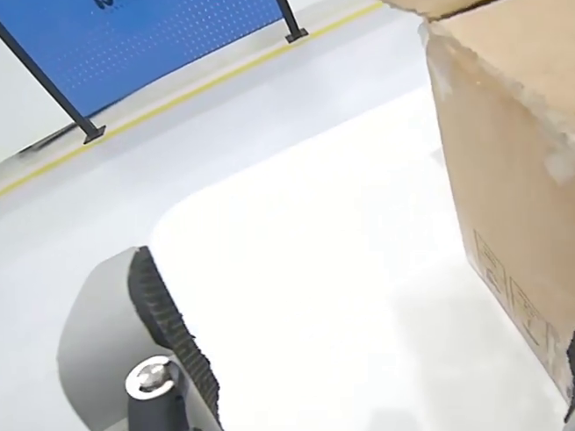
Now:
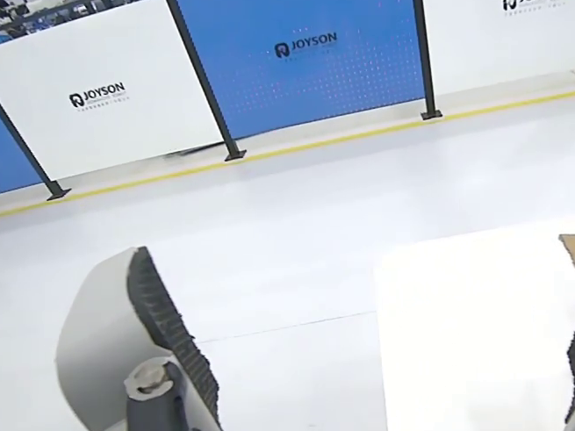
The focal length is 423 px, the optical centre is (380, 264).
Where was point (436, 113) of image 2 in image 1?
[301, 32]
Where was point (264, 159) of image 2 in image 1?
[128, 130]
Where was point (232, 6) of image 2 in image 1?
out of view
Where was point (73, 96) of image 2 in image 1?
out of view
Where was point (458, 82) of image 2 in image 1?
out of view
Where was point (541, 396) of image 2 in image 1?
[314, 341]
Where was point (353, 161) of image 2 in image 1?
[223, 107]
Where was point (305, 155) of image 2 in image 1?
[172, 115]
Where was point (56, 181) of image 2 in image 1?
out of view
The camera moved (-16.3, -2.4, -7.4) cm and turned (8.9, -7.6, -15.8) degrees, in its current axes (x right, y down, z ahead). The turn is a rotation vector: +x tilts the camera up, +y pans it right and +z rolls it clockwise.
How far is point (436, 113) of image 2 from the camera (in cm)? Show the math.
Match in image 1: (301, 32)
Lens distortion: small
With the camera's turn undone = (301, 32) rotated by (-8.9, 7.6, 15.8) degrees = (413, 108)
Parallax in x = 413 - 436 = -23 px
Pixels from centre = 413 - 380 = 33 px
Depth = (focal length · move right - pixels from centre · move ahead) / parallax = (423 · (-16.3) - 33 · (-7.4)) / (-23) = (-6894.9 - (-244.2)) / (-23) = -6650.7 / (-23) = 289.2 cm
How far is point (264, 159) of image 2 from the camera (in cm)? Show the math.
Match in image 1: (128, 130)
Lens distortion: too large to triangulate
Estimated depth ≈ 275.2 cm
